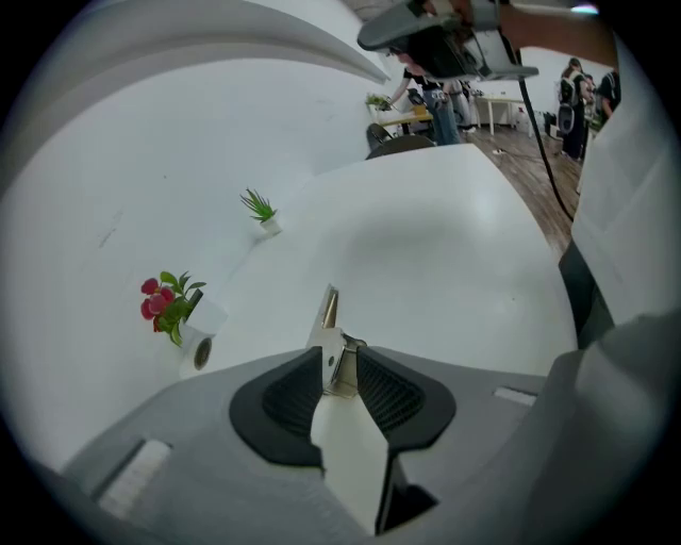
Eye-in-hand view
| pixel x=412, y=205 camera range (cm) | 25.2 |
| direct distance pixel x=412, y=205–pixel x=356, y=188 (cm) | 17.7 |
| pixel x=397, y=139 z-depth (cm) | 94.2 |
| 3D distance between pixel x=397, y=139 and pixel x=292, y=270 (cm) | 126.2 |
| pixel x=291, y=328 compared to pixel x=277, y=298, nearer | pixel x=291, y=328 |
